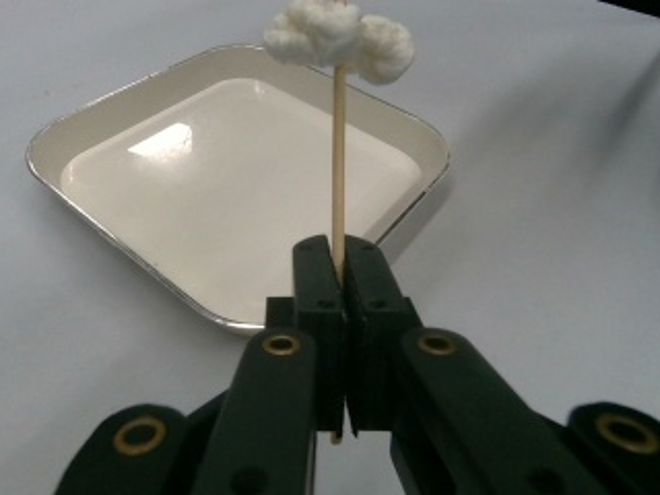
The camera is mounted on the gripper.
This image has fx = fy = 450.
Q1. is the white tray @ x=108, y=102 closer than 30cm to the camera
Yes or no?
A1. yes

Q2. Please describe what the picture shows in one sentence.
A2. A black robotic gripper holds a thin wooden stick bearing white, puffy lumps, with a shallow off-white tray resting on a pale surface behind it.

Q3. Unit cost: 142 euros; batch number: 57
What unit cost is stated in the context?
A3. 142 euros

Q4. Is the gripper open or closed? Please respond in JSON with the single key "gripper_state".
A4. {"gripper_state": "closed"}

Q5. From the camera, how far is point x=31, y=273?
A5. around 16.0cm

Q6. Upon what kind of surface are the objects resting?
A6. A plain, pale grey-white surface

